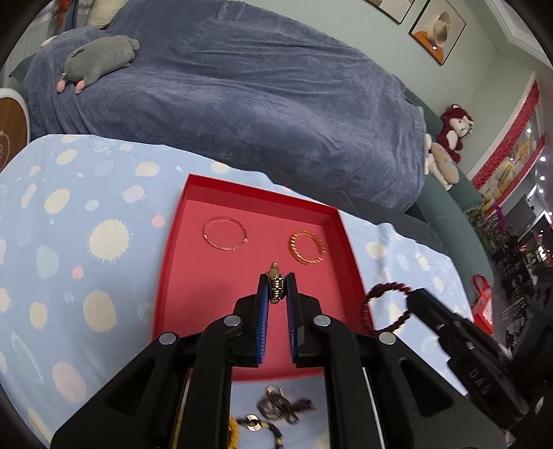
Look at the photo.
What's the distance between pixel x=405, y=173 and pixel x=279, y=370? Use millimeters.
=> 1212
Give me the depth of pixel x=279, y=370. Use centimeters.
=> 19.7
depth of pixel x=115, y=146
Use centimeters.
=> 30.5
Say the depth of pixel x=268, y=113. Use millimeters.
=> 755
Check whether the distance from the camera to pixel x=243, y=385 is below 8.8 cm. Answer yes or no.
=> no
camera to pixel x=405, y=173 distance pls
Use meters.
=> 1.040
